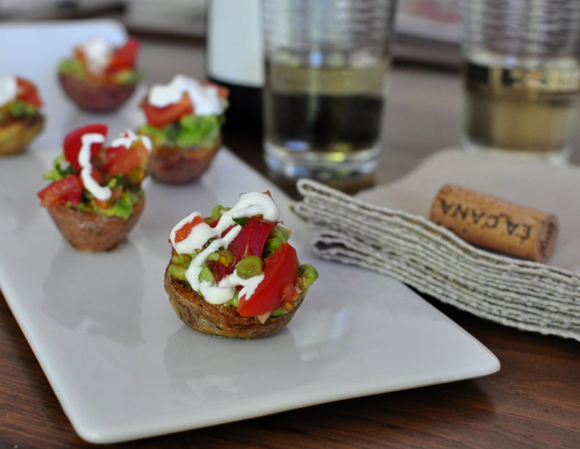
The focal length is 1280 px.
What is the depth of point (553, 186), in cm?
49.7
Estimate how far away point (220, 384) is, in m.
0.365
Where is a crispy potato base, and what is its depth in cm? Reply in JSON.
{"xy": [220, 315], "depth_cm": 39.0}
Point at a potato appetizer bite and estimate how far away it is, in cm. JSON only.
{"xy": [236, 269], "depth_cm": 38.9}
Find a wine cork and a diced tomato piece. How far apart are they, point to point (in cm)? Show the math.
Wine cork: at (495, 223), depth ≈ 43.6 cm
Diced tomato piece: at (272, 283), depth ≈ 38.8 cm
Gap across the image ≈ 7.7 cm
Depth gap = 43.6 - 38.8 = 4.8 cm
Straight-line distance = √(gap across the image² + depth gap²) = √(7.7² + 4.8²) = 9.1 cm
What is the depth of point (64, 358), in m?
0.376
